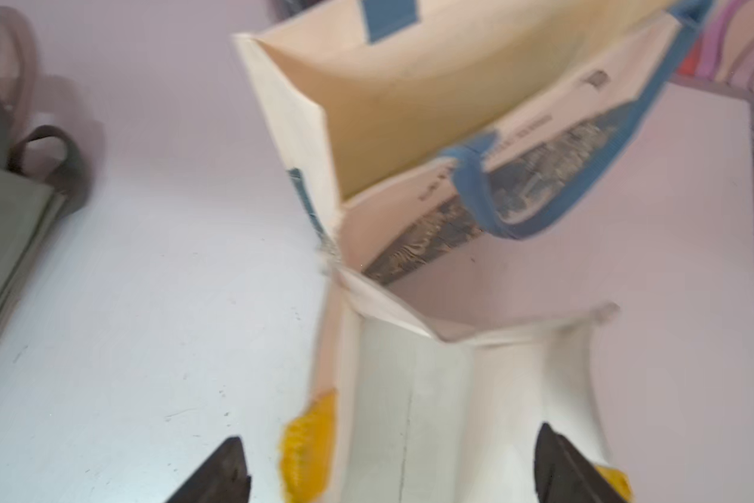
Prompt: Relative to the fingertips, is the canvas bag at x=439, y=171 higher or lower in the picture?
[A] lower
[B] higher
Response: B

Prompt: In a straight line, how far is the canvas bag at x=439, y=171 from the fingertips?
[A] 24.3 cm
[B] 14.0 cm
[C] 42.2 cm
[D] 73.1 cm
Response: B

